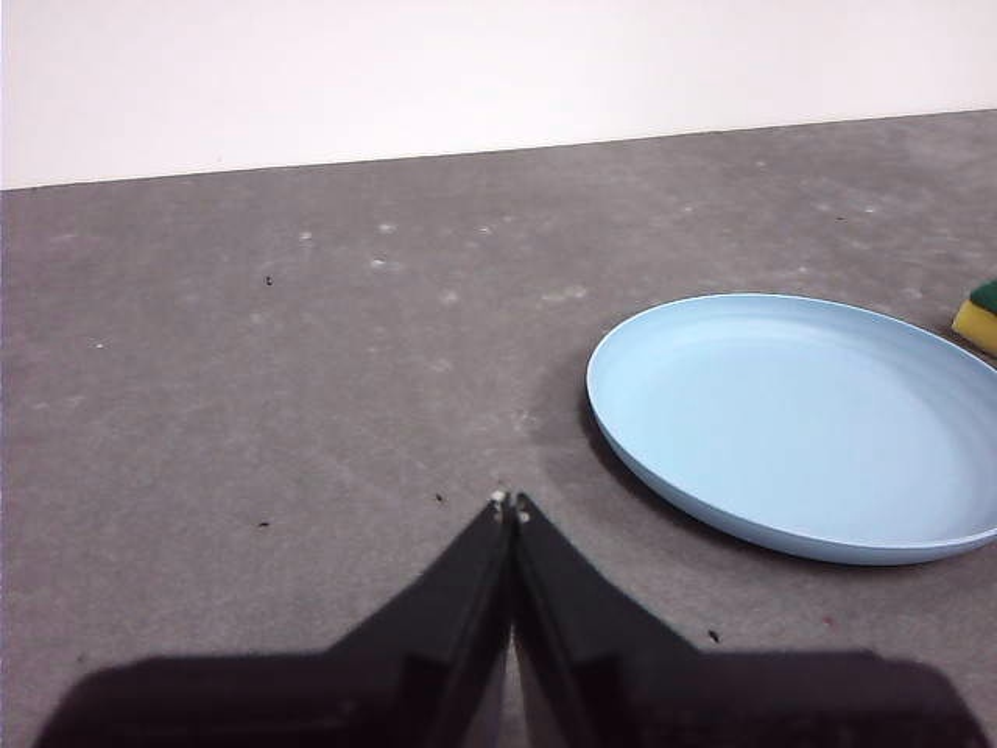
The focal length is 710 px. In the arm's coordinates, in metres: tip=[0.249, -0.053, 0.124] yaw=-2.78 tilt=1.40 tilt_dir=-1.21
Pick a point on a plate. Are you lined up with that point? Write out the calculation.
Plate: pixel (821, 429)
Going straight down, the gripper lands: below the picture
Offset right in the picture ≈ 0.147 m
Offset up in the picture ≈ 0.176 m
Picture right, in the arm's axes = (cos(yaw), sin(yaw)) = (cos(-2.78), sin(-2.78)) = (-0.935, -0.354)
Picture up, in the arm's axes = (-sin(yaw), cos(yaw)) = (0.354, -0.935)
Move = offset right × picture right + offset up × picture up = 0.147 × (-0.935, -0.354) + 0.176 × (0.354, -0.935) = (-0.075, -0.217) m
New position = tip + move = (0.249, -0.053) + (-0.075, -0.217) = (0.174, -0.270) m
Length of the move = √((-0.075)² + (-0.217)²) = 0.230 m
Lined up (within 0.02 m)? 0.230 ≥ 0.02, so no
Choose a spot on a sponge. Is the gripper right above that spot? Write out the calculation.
Sponge: pixel (974, 323)
Going straight down, the gripper lands: below the picture
Offset right in the picture ≈ 0.263 m
Offset up in the picture ≈ 0.262 m
Picture right, in the arm's axes = (cos(yaw), sin(yaw)) = (cos(-2.78), sin(-2.78)) = (-0.935, -0.354)
Picture up, in the arm's axes = (-sin(yaw), cos(yaw)) = (0.354, -0.935)
Move = offset right × picture right + offset up × picture up = 0.263 × (-0.935, -0.354) + 0.262 × (0.354, -0.935) = (-0.153, -0.338) m
New position = tip + move = (0.249, -0.053) + (-0.153, -0.338) = (0.096, -0.391) m
Length of the move = √((-0.153)² + (-0.338)²) = 0.371 m
Lined up (within 0.02 m)? 0.371 ≥ 0.02, so no
